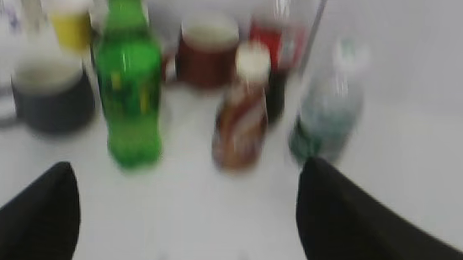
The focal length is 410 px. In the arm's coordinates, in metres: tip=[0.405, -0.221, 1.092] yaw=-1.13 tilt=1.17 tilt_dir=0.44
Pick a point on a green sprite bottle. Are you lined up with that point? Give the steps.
Green sprite bottle: at (129, 51)
Spot straight below the gripper: below the image
Gap right in the image ≈ -0.038 m
Gap up in the image ≈ 0.145 m
Image right, in the arm's axes = (cos(yaw), sin(yaw)) = (cos(-1.13), sin(-1.13)) = (0.427, -0.904)
Image up, in the arm's axes = (-sin(yaw), cos(yaw)) = (0.904, 0.427)
Move = gap right * image right + gap up * image up = -0.038 * (0.427, -0.904) + 0.145 * (0.904, 0.427) = (0.115, 0.096) m
Target = tip + move = (0.405, -0.221) + (0.115, 0.096) = (0.520, -0.125) m
Distance to move = sqrt(0.115^2 + 0.096^2) = 0.150 m
Lined up (within 0.02 m)? 0.150 >= 0.02, so no
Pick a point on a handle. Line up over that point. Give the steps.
Handle: at (9, 121)
Spot straight below the gripper: below the image
Gap right in the image ≈ -0.163 m
Gap up in the image ≈ 0.190 m
Image right, in the arm's axes = (cos(yaw), sin(yaw)) = (cos(-1.13), sin(-1.13)) = (0.427, -0.904)
Image up, in the arm's axes = (-sin(yaw), cos(yaw)) = (0.904, 0.427)
Move = gap right * image right + gap up * image up = -0.163 * (0.427, -0.904) + 0.190 * (0.904, 0.427) = (0.102, 0.228) m
Target = tip + move = (0.405, -0.221) + (0.102, 0.228) = (0.507, 0.007) m
Distance to move = sqrt(0.102^2 + 0.228^2) = 0.250 m
Lined up to begin with (within 0.02 m)? 0.250 >= 0.02, so no
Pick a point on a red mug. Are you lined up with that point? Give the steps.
Red mug: at (202, 64)
Spot straight below the gripper: below the image
Gap right in the image ≈ 0.016 m
Gap up in the image ≈ 0.247 m
Image right, in the arm's axes = (cos(yaw), sin(yaw)) = (cos(-1.13), sin(-1.13)) = (0.427, -0.904)
Image up, in the arm's axes = (-sin(yaw), cos(yaw)) = (0.904, 0.427)
Move = gap right * image right + gap up * image up = 0.016 * (0.427, -0.904) + 0.247 * (0.904, 0.427) = (0.230, 0.091) m
Target = tip + move = (0.405, -0.221) + (0.230, 0.091) = (0.635, -0.130) m
Distance to move = sqrt(0.230^2 + 0.091^2) = 0.247 m
Lined up (within 0.02 m)? 0.247 >= 0.02, so no
